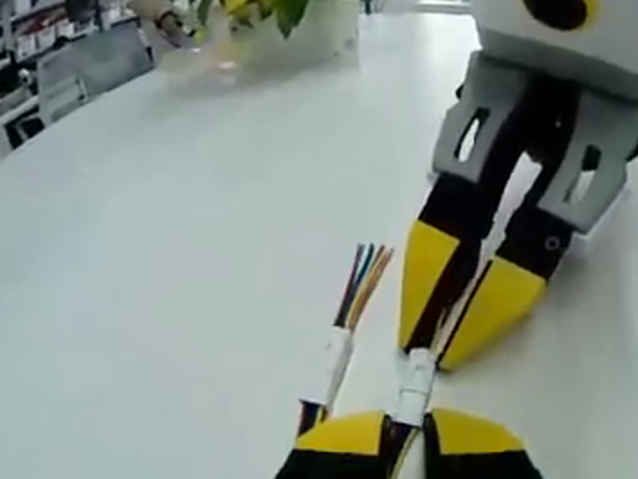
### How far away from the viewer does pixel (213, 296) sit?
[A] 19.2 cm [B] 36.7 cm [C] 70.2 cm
A

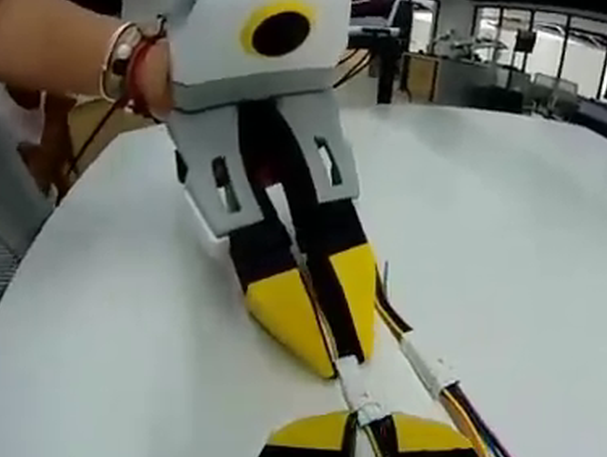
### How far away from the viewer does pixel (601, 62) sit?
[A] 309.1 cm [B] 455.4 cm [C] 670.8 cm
A

